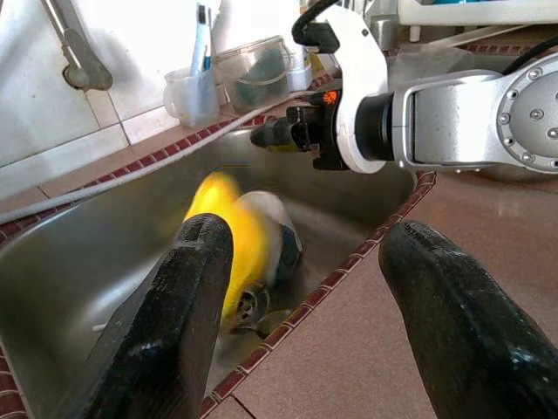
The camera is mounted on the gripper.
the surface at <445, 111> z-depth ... 20 centimetres.
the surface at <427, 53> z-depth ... 73 centimetres.
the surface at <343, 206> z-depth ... 51 centimetres.
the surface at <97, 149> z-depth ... 50 centimetres.
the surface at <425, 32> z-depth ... 82 centimetres.
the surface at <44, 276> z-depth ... 39 centimetres.
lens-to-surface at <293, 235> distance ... 47 centimetres.
